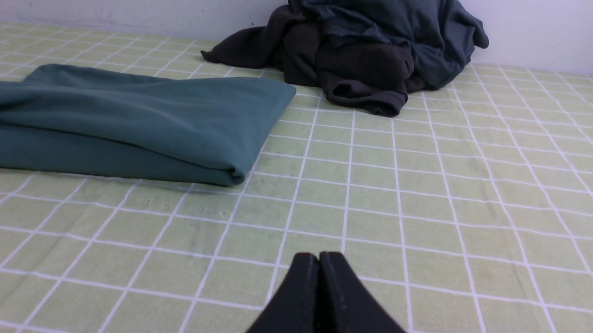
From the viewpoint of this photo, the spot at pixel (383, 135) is 49.6cm away.
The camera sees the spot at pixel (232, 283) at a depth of 29.3cm.
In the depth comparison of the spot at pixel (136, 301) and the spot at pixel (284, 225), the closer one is the spot at pixel (136, 301).
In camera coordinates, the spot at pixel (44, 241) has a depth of 31.7cm.
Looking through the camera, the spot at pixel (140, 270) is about 29.8cm away.
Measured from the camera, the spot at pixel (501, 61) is 75.3cm away.
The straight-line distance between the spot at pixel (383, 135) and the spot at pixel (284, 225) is 20.5cm.
